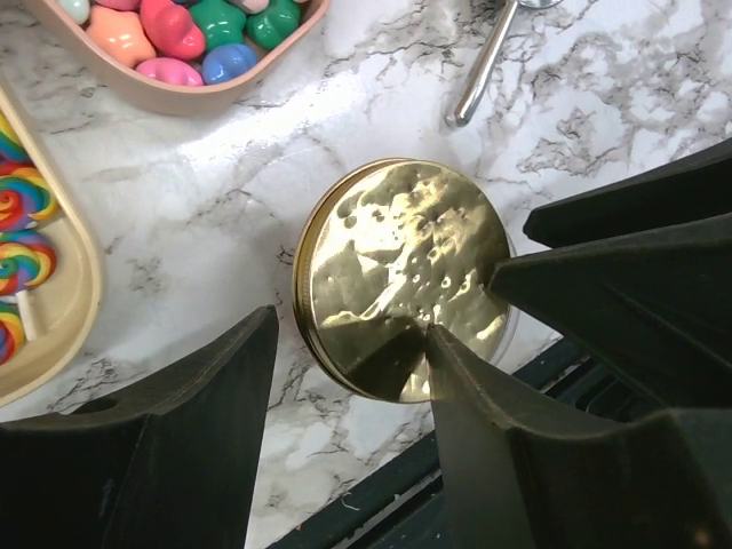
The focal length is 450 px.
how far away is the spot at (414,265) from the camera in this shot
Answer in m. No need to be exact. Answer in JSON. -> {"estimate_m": 0.15}
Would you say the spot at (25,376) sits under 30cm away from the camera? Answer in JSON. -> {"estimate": true}
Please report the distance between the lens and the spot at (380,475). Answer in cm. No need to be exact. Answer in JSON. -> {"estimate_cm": 24}
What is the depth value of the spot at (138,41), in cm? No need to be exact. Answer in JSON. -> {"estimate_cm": 16}
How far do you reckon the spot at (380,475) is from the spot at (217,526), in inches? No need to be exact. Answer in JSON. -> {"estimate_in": 6}
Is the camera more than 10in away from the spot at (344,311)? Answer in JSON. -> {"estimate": false}
